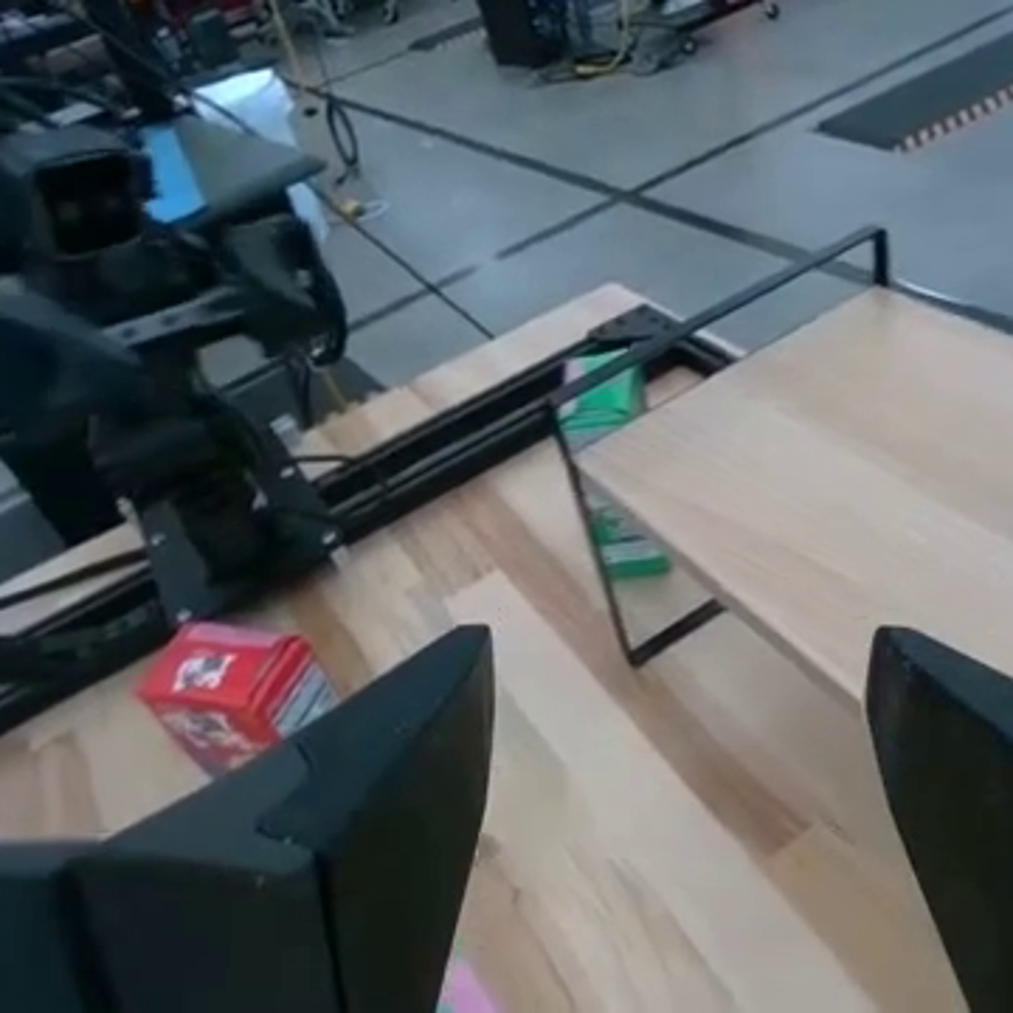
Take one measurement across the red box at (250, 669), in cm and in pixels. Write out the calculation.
Real size ≈ 8.2 cm
Opposite edges: (163, 728), (302, 636)
Size in the image = √((302 - 163)² + (728 - 636)²) = 167 px
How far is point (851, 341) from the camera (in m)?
0.453
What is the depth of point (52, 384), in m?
0.373
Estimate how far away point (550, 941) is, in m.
0.411
